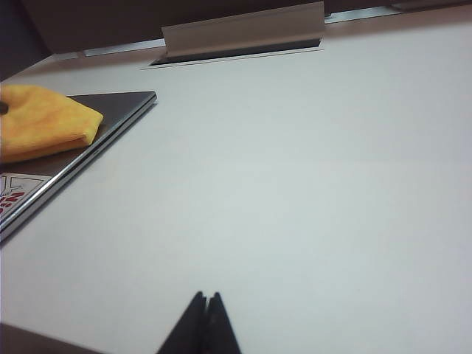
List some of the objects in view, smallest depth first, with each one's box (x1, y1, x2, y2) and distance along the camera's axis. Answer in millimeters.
1. black laptop: [0, 91, 157, 242]; 388 mm
2. yellow cloth: [0, 85, 103, 163]; 445 mm

